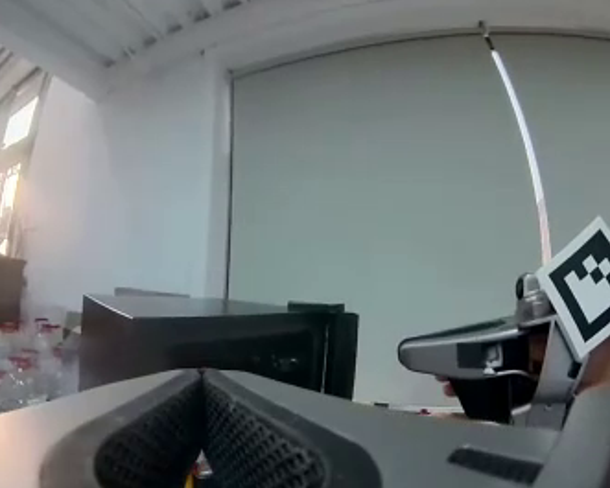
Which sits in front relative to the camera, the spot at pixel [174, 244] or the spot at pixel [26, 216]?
spot at pixel [174, 244]
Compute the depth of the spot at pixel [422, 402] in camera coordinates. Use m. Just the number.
1.49
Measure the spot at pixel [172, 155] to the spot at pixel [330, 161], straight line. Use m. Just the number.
1.06
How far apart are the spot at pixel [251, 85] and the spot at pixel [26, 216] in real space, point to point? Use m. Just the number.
2.81
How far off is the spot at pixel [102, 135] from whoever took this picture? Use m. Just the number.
1.91
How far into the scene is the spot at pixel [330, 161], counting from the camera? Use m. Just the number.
1.75
